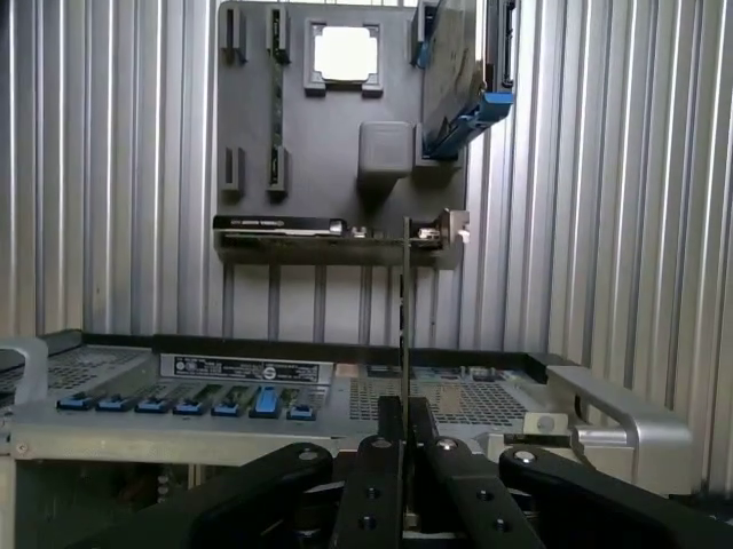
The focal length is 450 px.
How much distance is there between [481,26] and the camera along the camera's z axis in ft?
0.762

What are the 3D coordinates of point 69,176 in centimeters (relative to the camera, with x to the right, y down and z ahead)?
(-24.7, -8.6, 37.2)

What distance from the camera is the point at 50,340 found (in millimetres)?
342

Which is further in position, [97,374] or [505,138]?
[505,138]

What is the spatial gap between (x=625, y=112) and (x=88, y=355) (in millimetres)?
491

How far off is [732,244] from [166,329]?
1.660 ft

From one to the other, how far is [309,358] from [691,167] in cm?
37.5

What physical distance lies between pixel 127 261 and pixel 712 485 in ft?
1.862

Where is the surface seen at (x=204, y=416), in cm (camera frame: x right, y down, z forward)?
(-8.7, 7.4, 24.2)

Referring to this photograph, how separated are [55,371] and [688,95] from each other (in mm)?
553

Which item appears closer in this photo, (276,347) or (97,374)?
(97,374)

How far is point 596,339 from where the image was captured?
0.399m

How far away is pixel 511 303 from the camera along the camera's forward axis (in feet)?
1.291

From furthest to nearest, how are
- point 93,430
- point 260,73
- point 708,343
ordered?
point 708,343 → point 260,73 → point 93,430

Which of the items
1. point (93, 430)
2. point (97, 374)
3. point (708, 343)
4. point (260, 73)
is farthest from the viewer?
point (708, 343)

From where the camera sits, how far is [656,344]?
0.402m

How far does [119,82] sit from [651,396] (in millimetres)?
537

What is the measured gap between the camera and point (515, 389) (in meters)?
0.325

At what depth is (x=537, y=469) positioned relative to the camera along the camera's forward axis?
96mm

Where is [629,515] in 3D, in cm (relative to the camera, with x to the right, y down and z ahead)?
(4.8, 4.3, 8.1)

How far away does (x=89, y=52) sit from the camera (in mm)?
370

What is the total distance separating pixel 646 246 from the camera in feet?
1.302

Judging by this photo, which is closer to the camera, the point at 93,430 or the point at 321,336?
the point at 93,430
